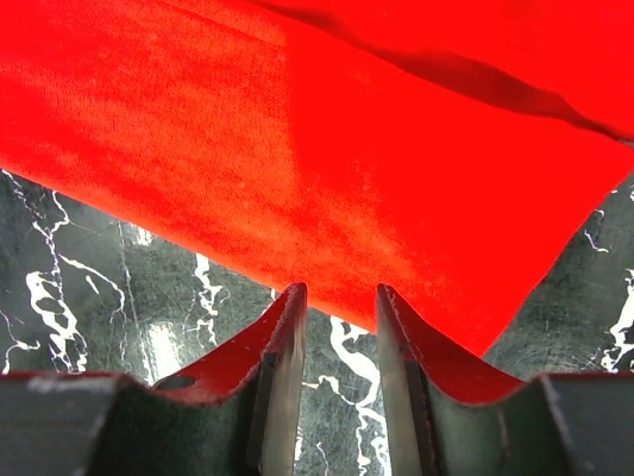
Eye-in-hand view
closer to camera: pixel (559, 268) or pixel (428, 4)? Answer: The closer one is pixel (428, 4).
Which of the two, pixel (391, 194) or pixel (13, 275), is further from the camera? Answer: That would be pixel (13, 275).
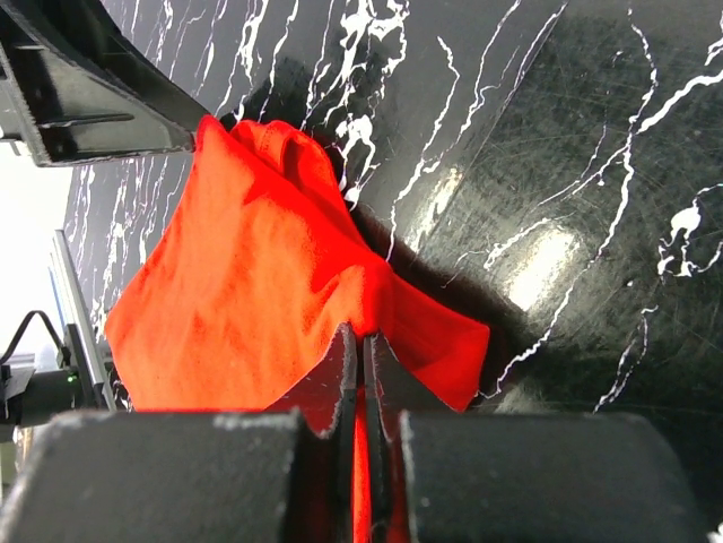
closer to camera: pixel (485, 22) or pixel (229, 324)? Answer: The closer one is pixel (485, 22).
Which of the two, pixel (301, 108) or pixel (8, 355), is further from the camera? Answer: That would be pixel (8, 355).
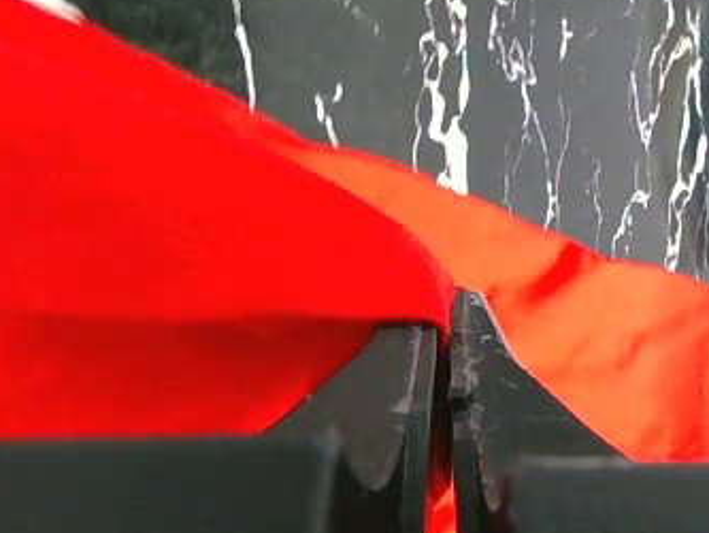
closer to camera: pixel (690, 15) or pixel (101, 116)? Answer: The closer one is pixel (101, 116).
Which of the two, pixel (565, 90) or pixel (465, 305), is further from the camera? Answer: That would be pixel (565, 90).
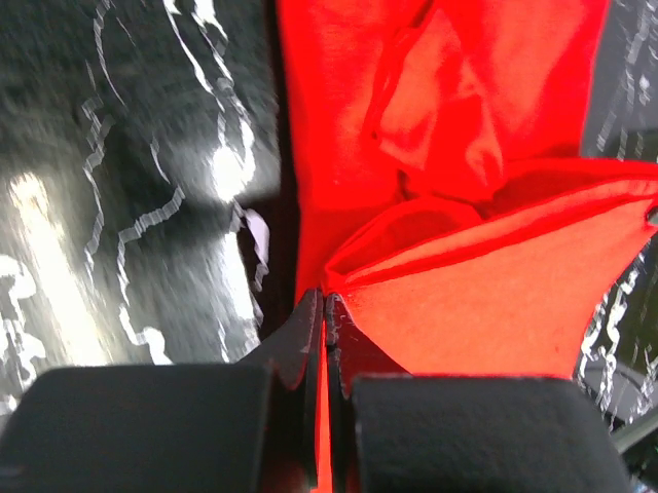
closer to camera: pixel (573, 21) or pixel (232, 271)? Answer: The closer one is pixel (232, 271).
Which of the two, pixel (2, 121) or pixel (55, 332), is further from the camera? Answer: That would be pixel (55, 332).
